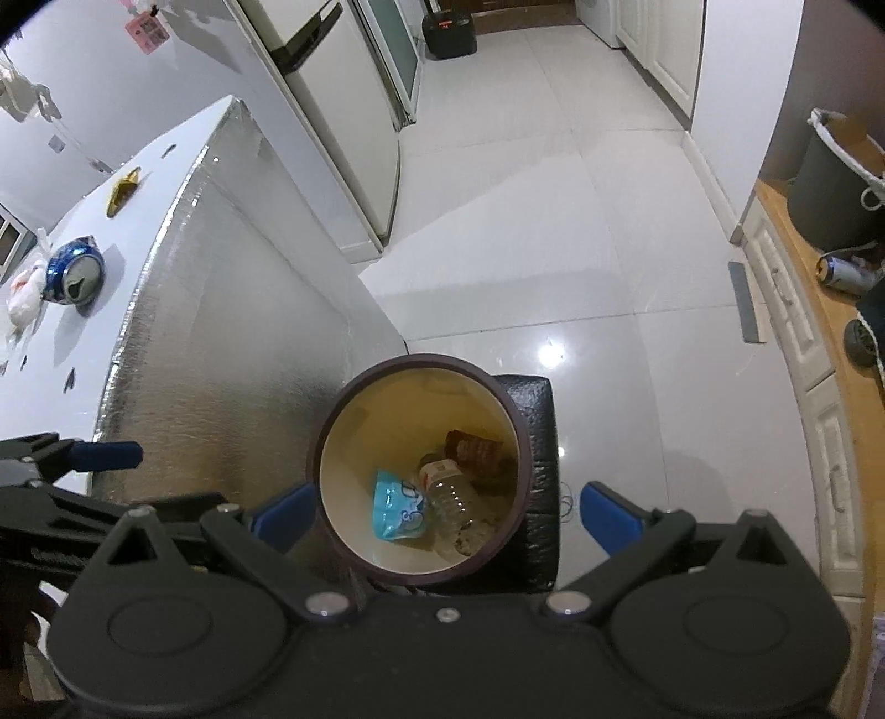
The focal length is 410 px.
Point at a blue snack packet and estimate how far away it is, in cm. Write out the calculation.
Pixel: (396, 509)
Edge pixels: (372, 505), (426, 507)
Size in pixels = √((426 - 372)² + (507 - 505)²) = 54 px
Real size ≈ 7.3 cm
Depth = focal length × real size / size in pixels = 410 × 7.3 / 54 = 55.4 cm
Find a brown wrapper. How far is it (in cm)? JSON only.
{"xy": [476, 448], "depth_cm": 60.4}
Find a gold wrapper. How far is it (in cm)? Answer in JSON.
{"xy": [122, 191], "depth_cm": 36.0}
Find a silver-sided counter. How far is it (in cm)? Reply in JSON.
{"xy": [222, 332], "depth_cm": 37.7}
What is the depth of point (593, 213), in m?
1.082
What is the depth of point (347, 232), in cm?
110.2
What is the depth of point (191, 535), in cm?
7.3
